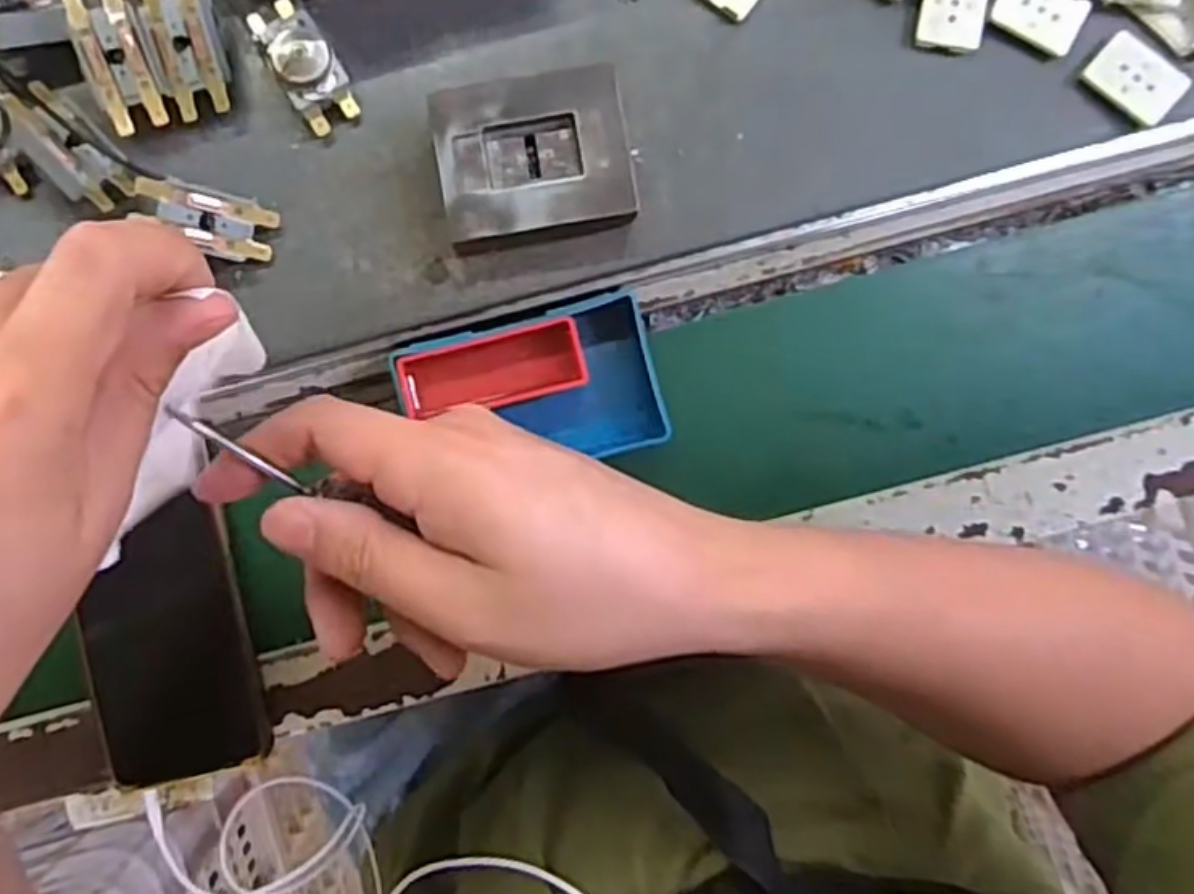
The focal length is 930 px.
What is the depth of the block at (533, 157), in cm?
40.4
